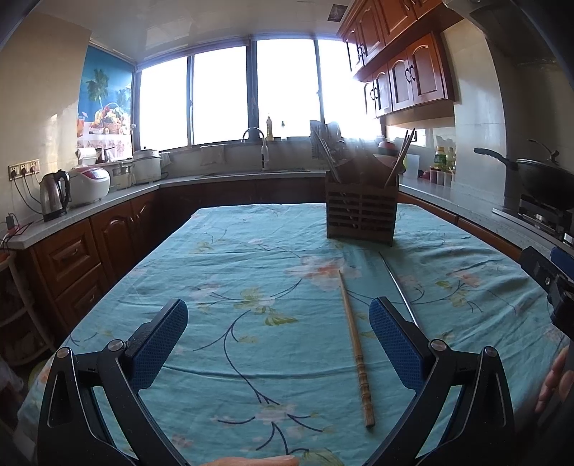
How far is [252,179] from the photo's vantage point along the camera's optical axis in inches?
55.53

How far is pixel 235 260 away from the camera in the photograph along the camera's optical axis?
372 millimetres

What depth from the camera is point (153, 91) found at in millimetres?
1784

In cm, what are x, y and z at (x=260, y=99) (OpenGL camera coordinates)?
(-15.6, 133.0, -187.2)

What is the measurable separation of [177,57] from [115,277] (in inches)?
89.24

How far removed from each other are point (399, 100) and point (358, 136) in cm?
82.1

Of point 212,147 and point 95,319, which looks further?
point 212,147

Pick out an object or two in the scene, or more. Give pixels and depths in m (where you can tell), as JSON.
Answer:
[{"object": "slatted wooden utensil holder", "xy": [361, 219], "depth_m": 0.416}, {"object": "sink tap", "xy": [262, 143], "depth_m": 1.834}, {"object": "kettle", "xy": [54, 195]}, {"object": "metal chopstick", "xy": [396, 285], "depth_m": 0.270}, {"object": "wooden chopstick", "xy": [356, 344], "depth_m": 0.184}, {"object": "teal floral tablecloth", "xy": [233, 287], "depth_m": 0.294}]

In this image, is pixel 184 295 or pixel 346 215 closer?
pixel 184 295

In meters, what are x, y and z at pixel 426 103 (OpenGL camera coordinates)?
(0.837, 0.739, -0.860)

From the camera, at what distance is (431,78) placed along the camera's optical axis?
724mm

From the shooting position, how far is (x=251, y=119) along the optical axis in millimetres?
1924

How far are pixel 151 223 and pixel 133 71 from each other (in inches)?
77.32

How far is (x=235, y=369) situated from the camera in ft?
0.547

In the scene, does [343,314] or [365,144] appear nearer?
[343,314]

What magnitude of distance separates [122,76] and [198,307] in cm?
261.8

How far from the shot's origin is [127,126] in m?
1.764

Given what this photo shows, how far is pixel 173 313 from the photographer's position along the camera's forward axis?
89 millimetres
